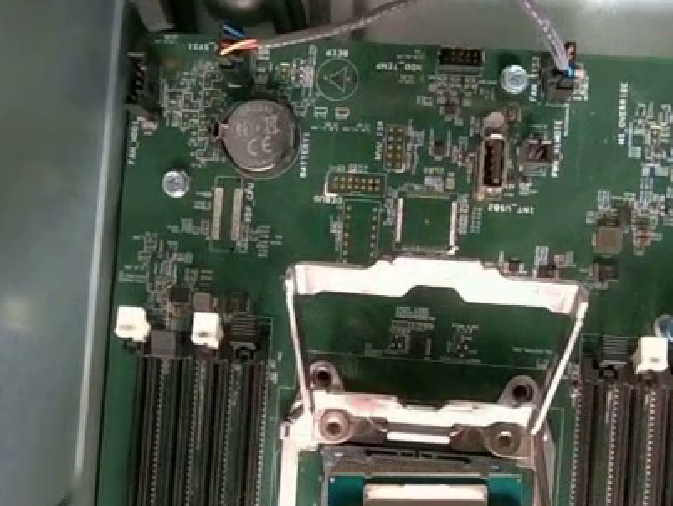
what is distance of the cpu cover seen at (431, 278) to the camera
0.129m
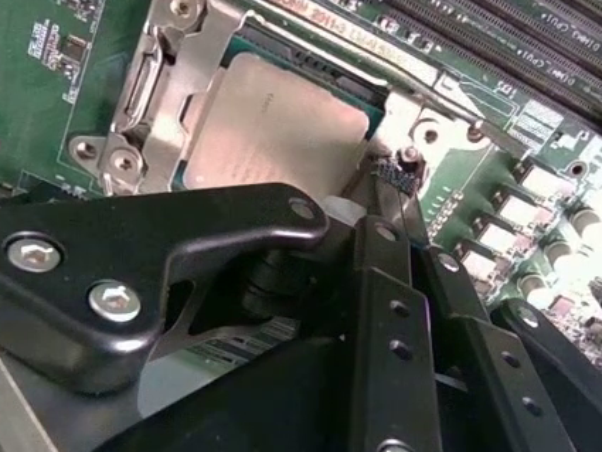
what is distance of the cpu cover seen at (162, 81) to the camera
0.146m
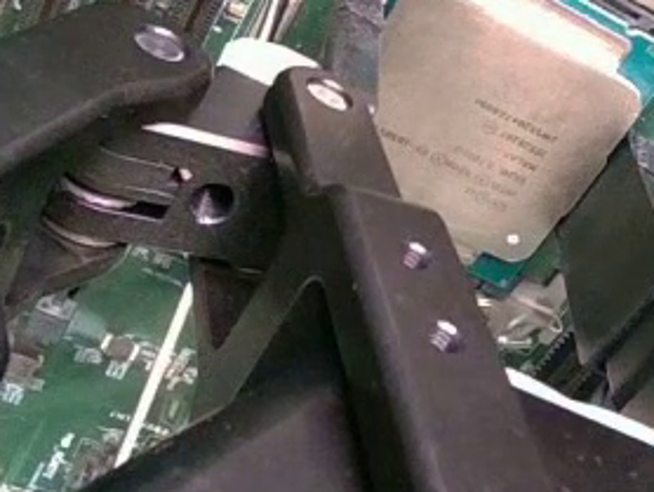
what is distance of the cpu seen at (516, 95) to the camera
0.142m
